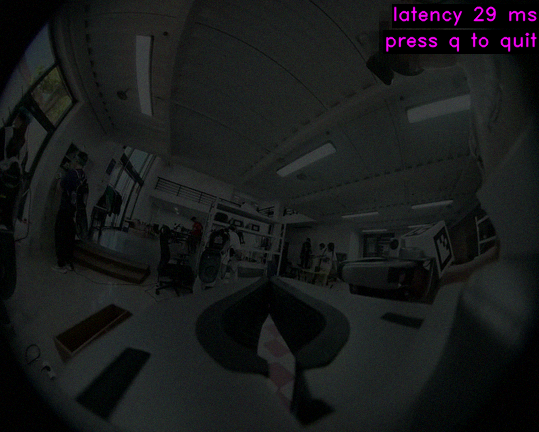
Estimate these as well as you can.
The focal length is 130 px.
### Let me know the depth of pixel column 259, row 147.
It's about 2.28 m away.

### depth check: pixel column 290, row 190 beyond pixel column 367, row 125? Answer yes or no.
yes

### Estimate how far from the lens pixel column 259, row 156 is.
2.53 m or so.

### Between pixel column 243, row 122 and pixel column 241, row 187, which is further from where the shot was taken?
Pixel column 241, row 187 is farther.

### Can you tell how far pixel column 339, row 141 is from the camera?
About 1.75 m.

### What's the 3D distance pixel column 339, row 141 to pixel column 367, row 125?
The distance is about 0.50 m.

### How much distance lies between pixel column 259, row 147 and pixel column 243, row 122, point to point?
0.61 m or so.

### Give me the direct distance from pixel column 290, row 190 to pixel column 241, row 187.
About 1.46 m.

